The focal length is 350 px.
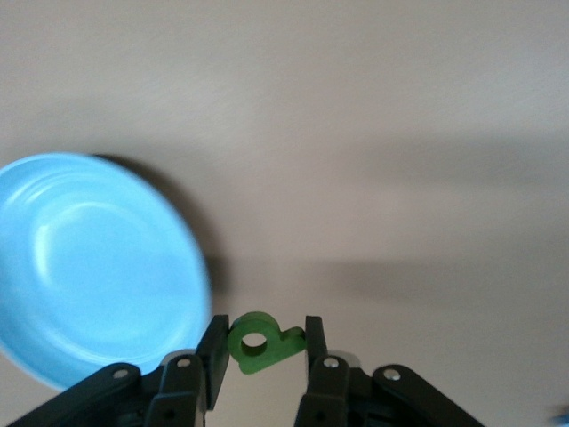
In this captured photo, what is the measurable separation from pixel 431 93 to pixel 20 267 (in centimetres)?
34.1

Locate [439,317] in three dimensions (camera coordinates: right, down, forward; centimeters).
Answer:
(11.2, 7.3, 25.2)

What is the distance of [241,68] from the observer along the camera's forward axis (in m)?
0.229

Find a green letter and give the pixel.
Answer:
(260, 342)

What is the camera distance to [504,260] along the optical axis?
23.7 cm

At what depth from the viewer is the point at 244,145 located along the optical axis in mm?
241

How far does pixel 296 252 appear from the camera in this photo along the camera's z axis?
0.835 feet

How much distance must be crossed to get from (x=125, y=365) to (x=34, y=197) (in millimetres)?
219

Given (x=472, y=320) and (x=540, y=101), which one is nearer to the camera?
(x=540, y=101)

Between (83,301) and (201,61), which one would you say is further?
(83,301)

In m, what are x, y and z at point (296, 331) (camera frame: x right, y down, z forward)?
(0.004, 0.051, 0.153)

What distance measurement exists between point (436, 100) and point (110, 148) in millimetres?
230

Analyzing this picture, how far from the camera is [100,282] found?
27.8 centimetres

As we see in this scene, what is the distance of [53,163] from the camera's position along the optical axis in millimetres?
243

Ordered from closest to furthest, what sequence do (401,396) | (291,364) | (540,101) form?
(401,396) < (540,101) < (291,364)

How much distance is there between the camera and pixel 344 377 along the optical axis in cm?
11.0

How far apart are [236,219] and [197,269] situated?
0.148 feet

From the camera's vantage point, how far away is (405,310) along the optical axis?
25.4cm
